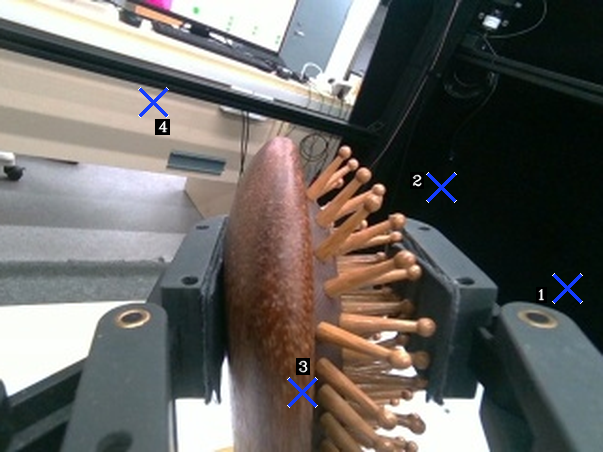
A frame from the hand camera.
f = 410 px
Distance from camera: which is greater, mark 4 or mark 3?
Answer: mark 4
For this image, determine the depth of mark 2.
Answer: approximately 142.8 centimeters
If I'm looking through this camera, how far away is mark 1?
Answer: approximately 113.2 centimeters
